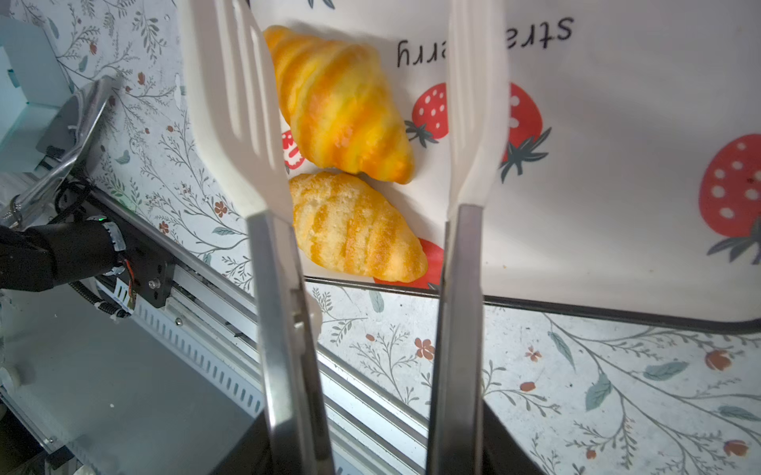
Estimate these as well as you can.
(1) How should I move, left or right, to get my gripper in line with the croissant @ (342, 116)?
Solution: The croissant @ (342, 116)? left.
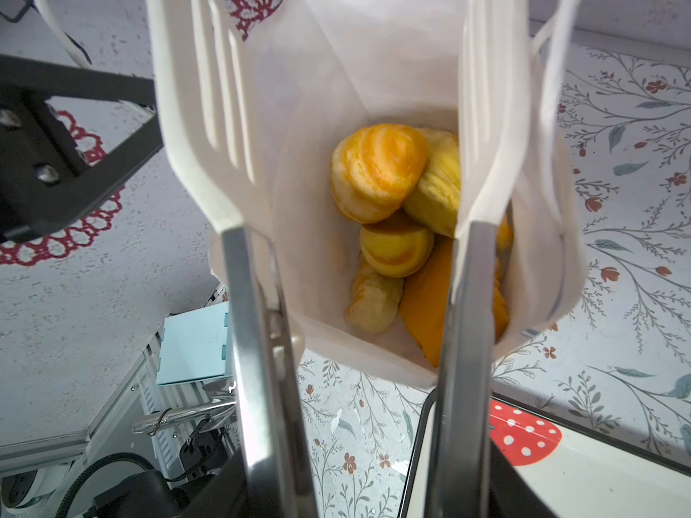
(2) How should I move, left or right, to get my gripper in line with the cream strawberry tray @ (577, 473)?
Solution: The cream strawberry tray @ (577, 473)? right.
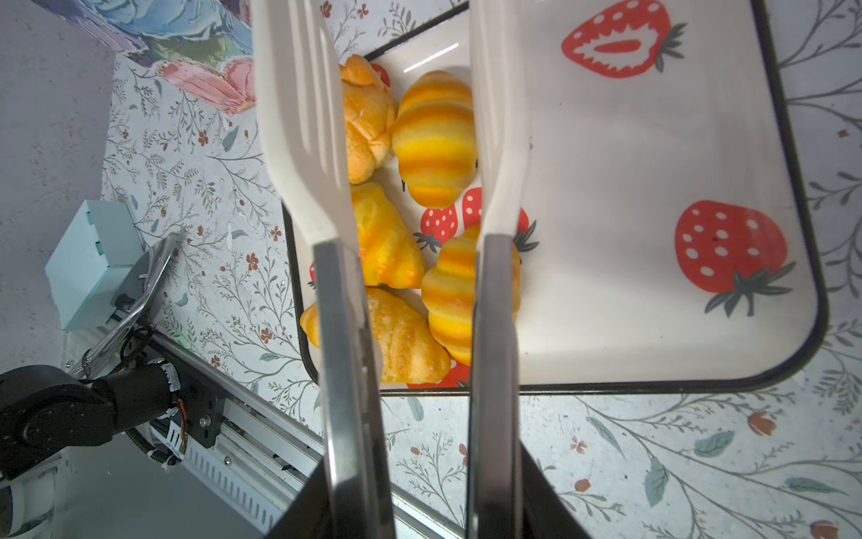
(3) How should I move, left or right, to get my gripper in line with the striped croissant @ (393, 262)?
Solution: The striped croissant @ (393, 262)? left.
